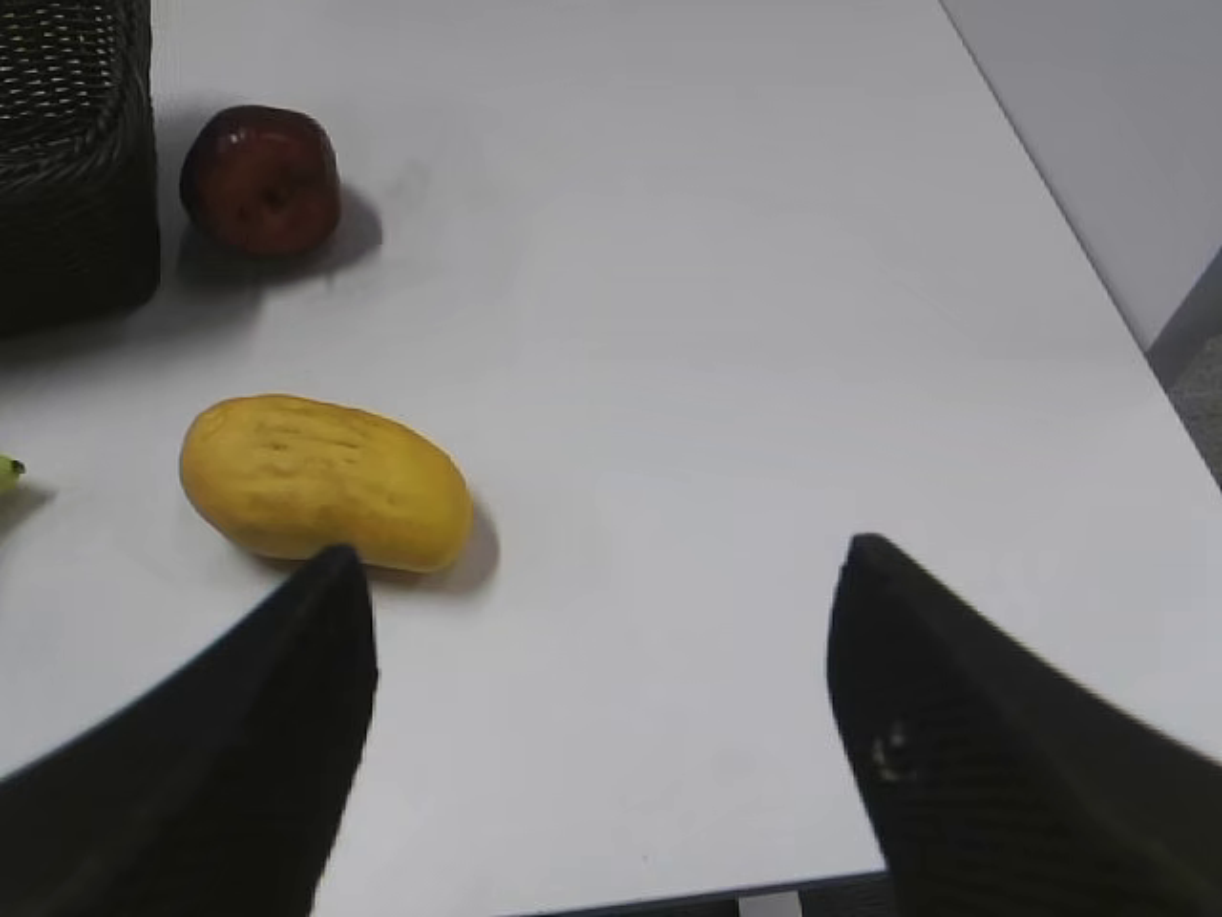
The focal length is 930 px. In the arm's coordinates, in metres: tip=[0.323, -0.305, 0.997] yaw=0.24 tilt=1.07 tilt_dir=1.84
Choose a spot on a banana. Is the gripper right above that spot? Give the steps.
Banana: pixel (10, 469)
Where the gripper would land: below the picture
Offset right in the picture: about -0.238 m
Offset up in the picture: about 0.161 m
Picture right, in the arm's axes = (cos(yaw), sin(yaw)) = (cos(0.24), sin(0.24)) = (0.971, 0.238)
Picture up, in the arm's axes = (-sin(yaw), cos(yaw)) = (-0.238, 0.971)
Move = offset right * picture right + offset up * picture up = -0.238 * (0.971, 0.238) + 0.161 * (-0.238, 0.971) = (-0.269, 0.100) m
New position = tip + move = (0.323, -0.305) + (-0.269, 0.100) = (0.054, -0.205) m
Length of the move = sqrt((-0.269)^2 + 0.100^2) = 0.287 m
Lined up (within 0.02 m)? 0.287 >= 0.02, so no
